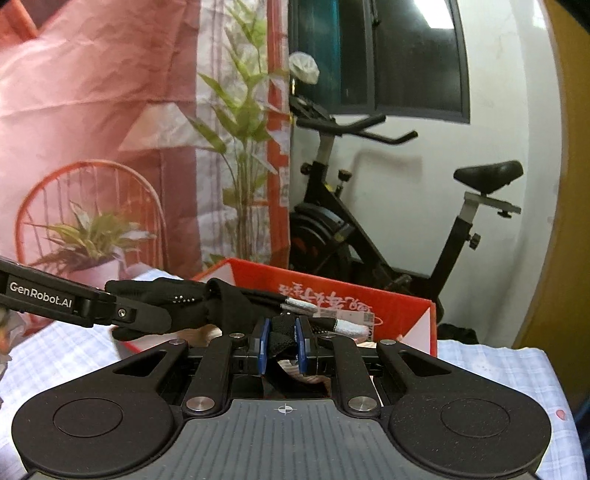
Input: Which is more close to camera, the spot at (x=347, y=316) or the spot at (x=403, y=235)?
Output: the spot at (x=347, y=316)
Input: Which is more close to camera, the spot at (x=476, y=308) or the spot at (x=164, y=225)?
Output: the spot at (x=164, y=225)
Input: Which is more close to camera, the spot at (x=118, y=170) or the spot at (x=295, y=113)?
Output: the spot at (x=118, y=170)
